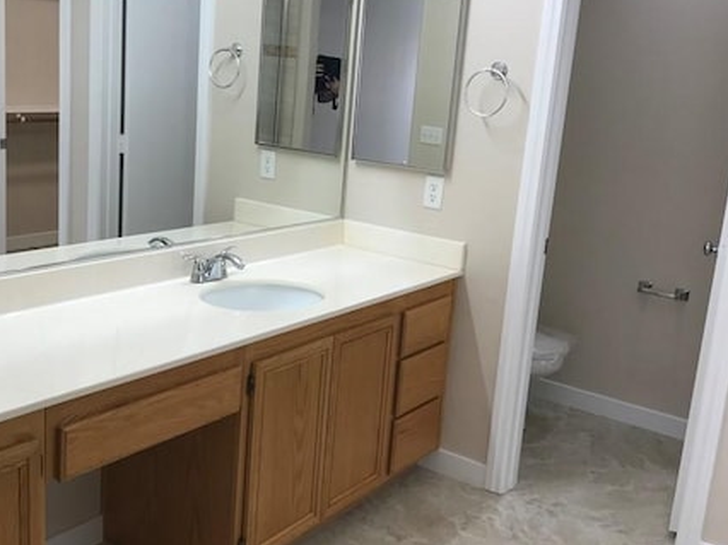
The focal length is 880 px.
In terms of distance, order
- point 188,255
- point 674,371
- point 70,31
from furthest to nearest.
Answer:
point 674,371 → point 188,255 → point 70,31

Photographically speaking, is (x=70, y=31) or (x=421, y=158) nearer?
(x=70, y=31)

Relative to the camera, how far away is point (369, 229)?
129 inches

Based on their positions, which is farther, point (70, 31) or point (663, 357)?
point (663, 357)

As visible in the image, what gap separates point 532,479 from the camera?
3295 mm

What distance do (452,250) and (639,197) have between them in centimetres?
117

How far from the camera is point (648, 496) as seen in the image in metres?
3.23

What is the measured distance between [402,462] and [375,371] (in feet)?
1.44

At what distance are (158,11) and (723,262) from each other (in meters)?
1.81

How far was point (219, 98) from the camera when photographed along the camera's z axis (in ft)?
9.02

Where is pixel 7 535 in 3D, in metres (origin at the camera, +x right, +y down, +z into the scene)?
(-0.67, 0.49, 1.63)

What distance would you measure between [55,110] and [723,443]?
7.06 ft

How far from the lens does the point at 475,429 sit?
3174 mm

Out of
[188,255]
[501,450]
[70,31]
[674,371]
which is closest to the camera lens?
[70,31]

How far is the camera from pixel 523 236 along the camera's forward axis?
9.64ft

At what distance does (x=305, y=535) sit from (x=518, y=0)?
1831mm

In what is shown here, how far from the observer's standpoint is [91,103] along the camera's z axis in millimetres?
2329

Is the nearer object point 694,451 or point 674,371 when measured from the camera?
point 694,451

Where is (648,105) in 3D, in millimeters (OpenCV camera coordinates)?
(1204, -709, 3736)

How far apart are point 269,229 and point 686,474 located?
1578 millimetres

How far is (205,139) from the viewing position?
2.74m

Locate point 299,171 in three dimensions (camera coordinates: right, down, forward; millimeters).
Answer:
(-230, -362, 3142)

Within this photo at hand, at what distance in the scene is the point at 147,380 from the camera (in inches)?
74.1
